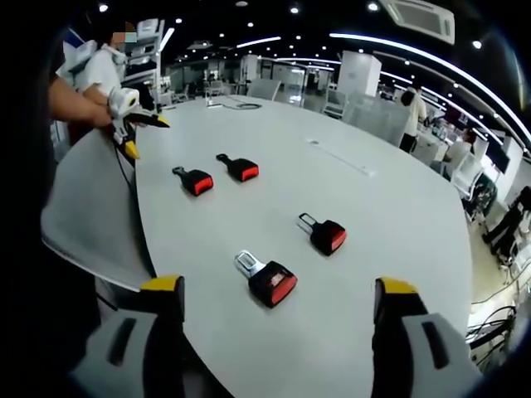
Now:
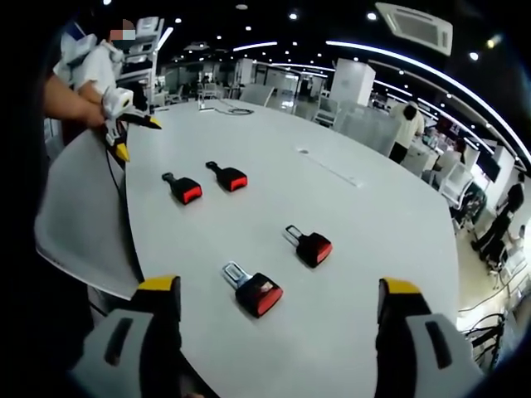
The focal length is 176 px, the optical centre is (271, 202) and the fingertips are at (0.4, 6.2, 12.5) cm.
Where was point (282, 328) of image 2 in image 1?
[296, 320]
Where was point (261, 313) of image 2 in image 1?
[275, 302]
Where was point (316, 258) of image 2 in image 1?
[330, 245]
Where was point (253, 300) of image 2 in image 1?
[266, 289]
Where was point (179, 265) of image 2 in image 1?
[191, 257]
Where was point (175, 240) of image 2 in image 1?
[186, 231]
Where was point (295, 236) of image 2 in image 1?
[309, 224]
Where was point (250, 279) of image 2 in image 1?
[264, 267]
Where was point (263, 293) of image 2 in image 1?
[277, 282]
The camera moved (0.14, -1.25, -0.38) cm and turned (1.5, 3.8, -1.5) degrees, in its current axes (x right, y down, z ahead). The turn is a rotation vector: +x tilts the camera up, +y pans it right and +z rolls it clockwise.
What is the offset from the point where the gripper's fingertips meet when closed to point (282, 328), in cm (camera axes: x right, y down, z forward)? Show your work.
Match in image 1: (296, 320)
Lens distortion: too large to triangulate
Estimated depth ≈ 18.5 cm
Right of the camera ≈ 1.4 cm
Down from the camera ≈ 16.3 cm
From the fingertips = (right, down, depth) - fingertips = (1.4, 16.3, 18.5) - (0.4, 6.2, 12.5) = (1.0, 10.1, 6.0) cm
Would closing now pinch that exact spot? no
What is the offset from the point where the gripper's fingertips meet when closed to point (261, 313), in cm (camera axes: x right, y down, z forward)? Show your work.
Match in image 1: (275, 302)
Lens distortion: too large to triangulate
Estimated depth ≈ 18.7 cm
Right of the camera ≈ -1.2 cm
Down from the camera ≈ 13.7 cm
From the fingertips = (right, down, depth) - fingertips = (-1.2, 13.7, 18.7) - (0.4, 6.2, 12.5) = (-1.6, 7.5, 6.2) cm
Would closing now pinch that exact spot? no
